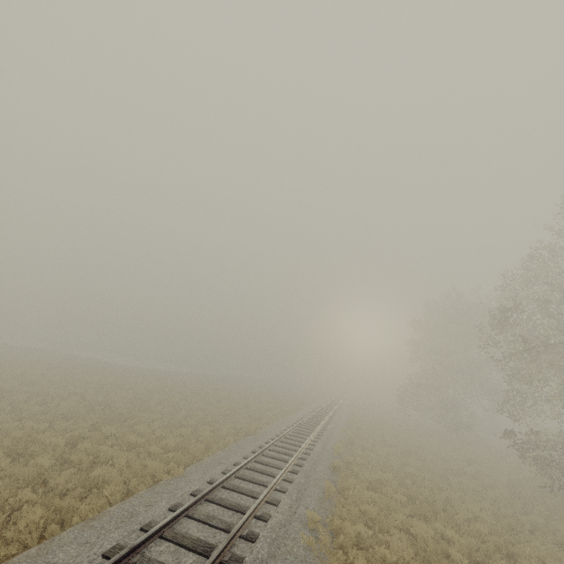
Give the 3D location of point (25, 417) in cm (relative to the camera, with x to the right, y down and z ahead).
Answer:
(-1296, 685, 1427)

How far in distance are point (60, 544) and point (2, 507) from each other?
2752mm

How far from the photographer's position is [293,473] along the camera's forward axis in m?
11.9

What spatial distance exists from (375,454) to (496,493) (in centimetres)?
669

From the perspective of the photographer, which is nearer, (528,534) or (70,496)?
(70,496)

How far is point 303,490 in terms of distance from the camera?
10656 millimetres

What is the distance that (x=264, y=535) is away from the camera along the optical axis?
7.28m

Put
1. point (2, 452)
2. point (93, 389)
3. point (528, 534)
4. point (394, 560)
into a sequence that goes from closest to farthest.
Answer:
1. point (394, 560)
2. point (2, 452)
3. point (528, 534)
4. point (93, 389)

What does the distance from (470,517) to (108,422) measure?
56.1 feet

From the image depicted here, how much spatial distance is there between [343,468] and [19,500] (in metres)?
13.3

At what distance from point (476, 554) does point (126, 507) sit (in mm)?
10957

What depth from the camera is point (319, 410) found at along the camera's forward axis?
33125 millimetres

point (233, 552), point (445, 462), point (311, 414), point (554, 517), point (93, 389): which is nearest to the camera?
point (233, 552)

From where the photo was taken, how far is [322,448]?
1683 cm

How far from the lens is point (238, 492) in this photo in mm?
9250

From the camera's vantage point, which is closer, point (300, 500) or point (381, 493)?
point (300, 500)

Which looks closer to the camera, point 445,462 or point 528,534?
point 528,534

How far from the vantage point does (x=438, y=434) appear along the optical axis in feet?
107

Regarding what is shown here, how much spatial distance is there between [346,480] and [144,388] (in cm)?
2189

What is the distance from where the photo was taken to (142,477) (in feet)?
32.9

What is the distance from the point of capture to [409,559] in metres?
8.04

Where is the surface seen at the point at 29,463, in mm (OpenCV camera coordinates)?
(-8114, 5848, 9062)
